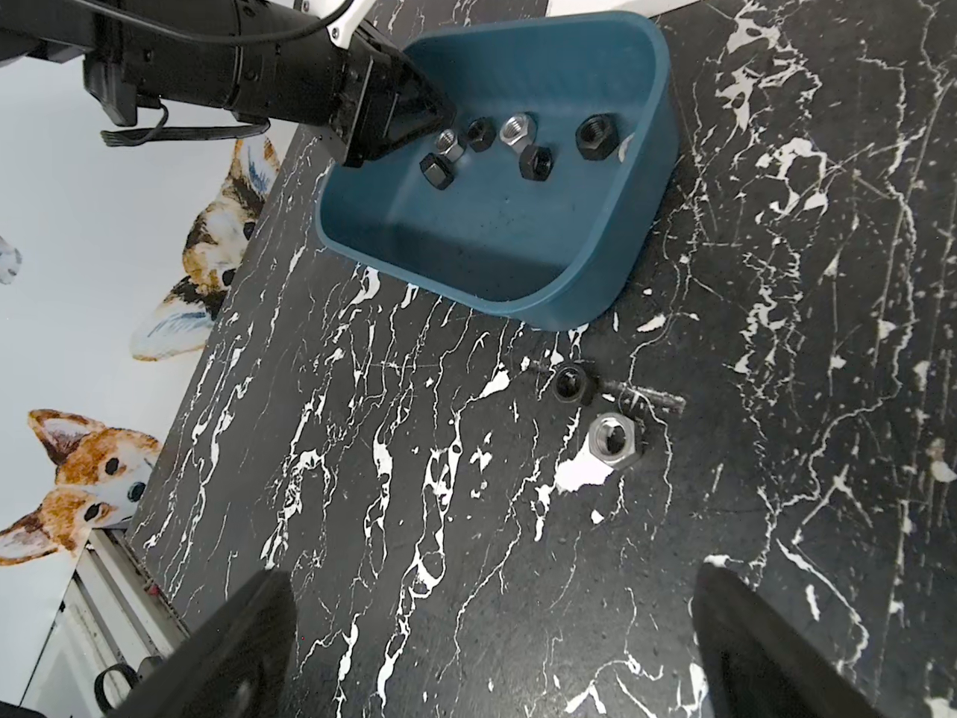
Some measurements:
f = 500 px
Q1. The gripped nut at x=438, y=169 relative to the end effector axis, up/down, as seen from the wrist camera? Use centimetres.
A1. Up by 0.5 centimeters.

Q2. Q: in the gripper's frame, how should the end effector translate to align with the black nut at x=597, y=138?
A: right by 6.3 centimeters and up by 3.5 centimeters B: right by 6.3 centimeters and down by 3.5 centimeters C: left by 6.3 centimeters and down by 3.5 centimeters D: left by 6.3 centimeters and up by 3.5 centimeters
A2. A

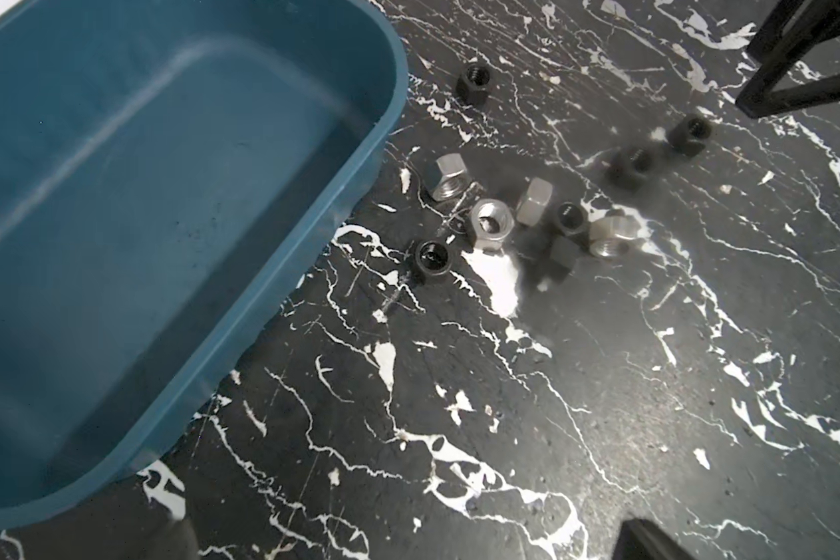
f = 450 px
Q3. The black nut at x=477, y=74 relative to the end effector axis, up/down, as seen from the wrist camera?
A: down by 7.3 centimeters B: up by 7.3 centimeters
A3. B

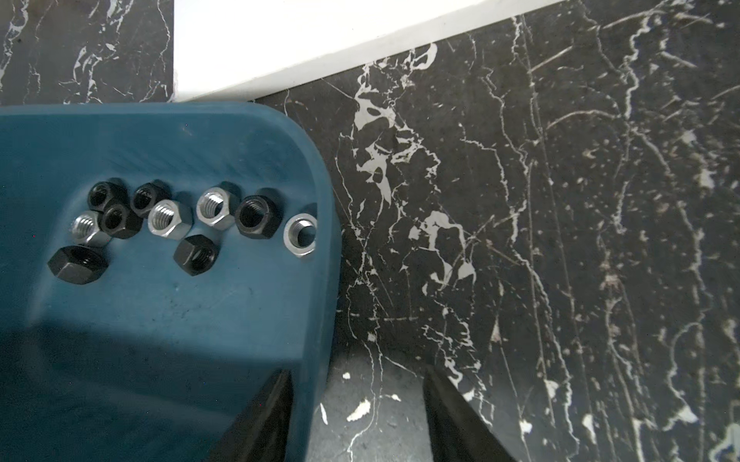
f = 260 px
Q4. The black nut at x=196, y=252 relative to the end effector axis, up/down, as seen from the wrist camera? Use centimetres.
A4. Up by 0.5 centimeters.

